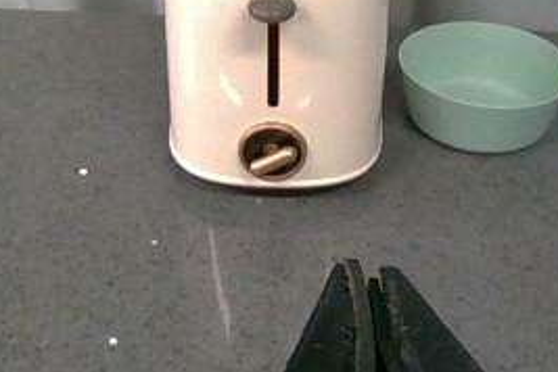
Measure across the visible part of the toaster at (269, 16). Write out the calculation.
Real size ≈ 12.2 cm
Opposite edges: (166, 16), (387, 16)
Size in pixels = 387 - 166 = 221 px
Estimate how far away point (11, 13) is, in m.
0.74
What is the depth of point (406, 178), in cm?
53.8
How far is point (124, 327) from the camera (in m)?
0.42
